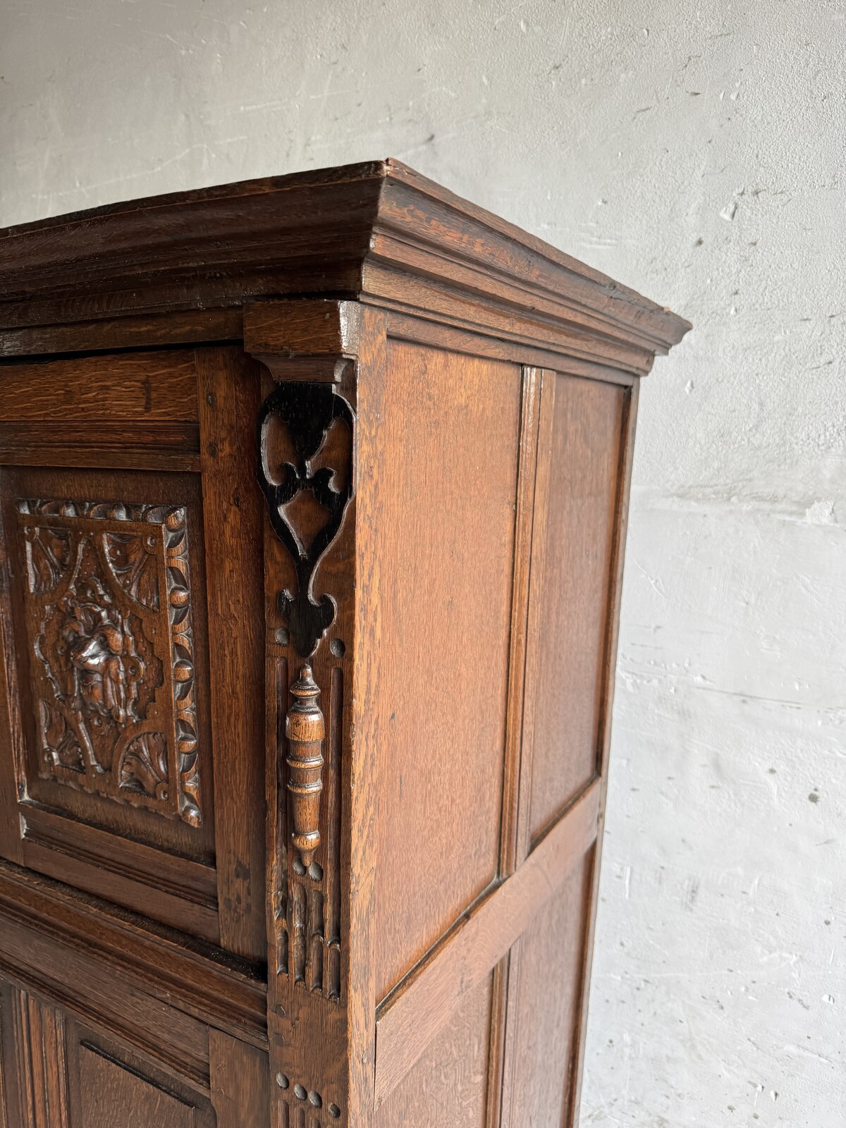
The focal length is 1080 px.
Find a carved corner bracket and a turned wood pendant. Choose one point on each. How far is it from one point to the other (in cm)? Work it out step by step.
Carved corner bracket: at (308, 428), depth ≈ 72.6 cm
Turned wood pendant: at (306, 765), depth ≈ 75.0 cm
Gap across the image ≈ 23.0 cm
Depth gap = 75.0 - 72.6 = 2.4 cm
Total distance = sqrt(gap across the image^2 + depth gap^2) = sqrt(23.0^2 + 2.4^2) = 23.1 cm
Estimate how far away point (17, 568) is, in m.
0.94
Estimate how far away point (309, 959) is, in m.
0.79
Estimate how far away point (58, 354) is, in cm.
87.9
